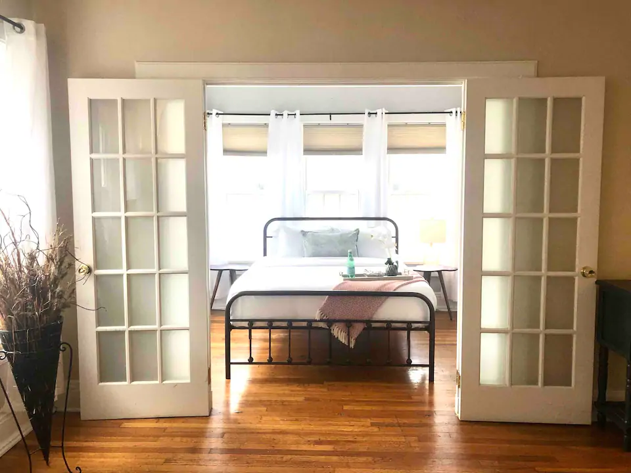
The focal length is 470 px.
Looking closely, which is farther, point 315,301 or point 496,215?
point 315,301

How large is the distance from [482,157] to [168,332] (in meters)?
2.12

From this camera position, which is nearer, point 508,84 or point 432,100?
point 508,84

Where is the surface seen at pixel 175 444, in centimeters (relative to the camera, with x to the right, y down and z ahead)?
(-77, 114, 259)

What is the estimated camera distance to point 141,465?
7.89 feet

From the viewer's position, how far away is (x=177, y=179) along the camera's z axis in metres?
2.76

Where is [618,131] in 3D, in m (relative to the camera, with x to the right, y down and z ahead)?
(1.74, -0.61, 2.71)

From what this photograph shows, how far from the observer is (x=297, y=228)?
566cm

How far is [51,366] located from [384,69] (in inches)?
93.5

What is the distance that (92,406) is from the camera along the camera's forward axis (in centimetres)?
285

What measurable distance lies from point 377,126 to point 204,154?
339 cm

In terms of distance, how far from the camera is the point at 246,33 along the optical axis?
2.71 metres

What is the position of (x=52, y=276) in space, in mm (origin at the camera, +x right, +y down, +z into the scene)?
(-1310, 201, 2346)

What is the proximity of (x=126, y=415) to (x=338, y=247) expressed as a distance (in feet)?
9.81

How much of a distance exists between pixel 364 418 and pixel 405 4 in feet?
8.08

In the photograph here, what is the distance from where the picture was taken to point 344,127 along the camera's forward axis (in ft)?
19.2

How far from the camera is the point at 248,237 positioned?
604 cm

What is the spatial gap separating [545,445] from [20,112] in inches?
134

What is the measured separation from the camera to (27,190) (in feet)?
8.56

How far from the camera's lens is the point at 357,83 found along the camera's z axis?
9.03 feet

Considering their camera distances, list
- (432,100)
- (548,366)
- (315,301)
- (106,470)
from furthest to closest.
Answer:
1. (432,100)
2. (315,301)
3. (548,366)
4. (106,470)

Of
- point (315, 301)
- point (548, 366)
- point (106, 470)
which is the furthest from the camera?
point (315, 301)

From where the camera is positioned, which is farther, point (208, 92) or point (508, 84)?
point (208, 92)
